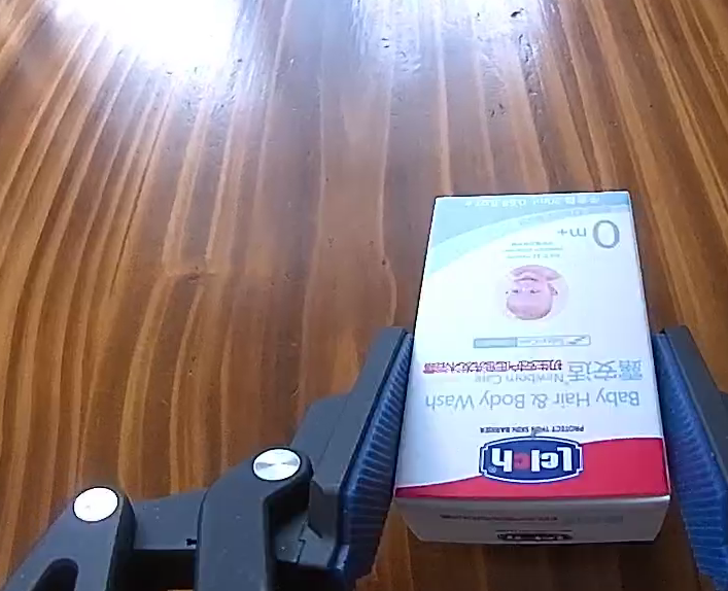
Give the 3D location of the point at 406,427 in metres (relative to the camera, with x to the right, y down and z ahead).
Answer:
(0.007, 0.023, 0.111)

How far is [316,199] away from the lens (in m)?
0.187

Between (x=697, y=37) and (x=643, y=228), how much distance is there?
9.6cm

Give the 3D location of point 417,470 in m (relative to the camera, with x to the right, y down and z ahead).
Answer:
(0.008, 0.030, 0.106)

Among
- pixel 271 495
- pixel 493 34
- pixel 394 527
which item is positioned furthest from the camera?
pixel 493 34

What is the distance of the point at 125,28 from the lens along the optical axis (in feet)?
0.887

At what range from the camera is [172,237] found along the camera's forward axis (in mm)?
192

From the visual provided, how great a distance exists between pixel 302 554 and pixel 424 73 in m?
0.174

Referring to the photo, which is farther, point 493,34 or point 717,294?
point 493,34

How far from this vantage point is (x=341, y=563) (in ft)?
0.253

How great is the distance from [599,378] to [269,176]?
0.414ft

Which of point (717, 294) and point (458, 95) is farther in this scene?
point (458, 95)

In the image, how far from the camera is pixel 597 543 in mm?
121

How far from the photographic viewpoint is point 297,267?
17.6 cm

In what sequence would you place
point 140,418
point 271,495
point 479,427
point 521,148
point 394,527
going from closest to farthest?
point 271,495, point 479,427, point 394,527, point 140,418, point 521,148

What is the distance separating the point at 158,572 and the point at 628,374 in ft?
0.276

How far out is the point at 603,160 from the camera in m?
0.173

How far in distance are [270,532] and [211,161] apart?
0.502 ft

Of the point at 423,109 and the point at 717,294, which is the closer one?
the point at 717,294

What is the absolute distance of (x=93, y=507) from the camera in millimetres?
81

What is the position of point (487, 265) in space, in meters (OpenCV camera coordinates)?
(0.025, -0.006, 0.128)

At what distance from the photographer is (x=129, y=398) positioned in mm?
164
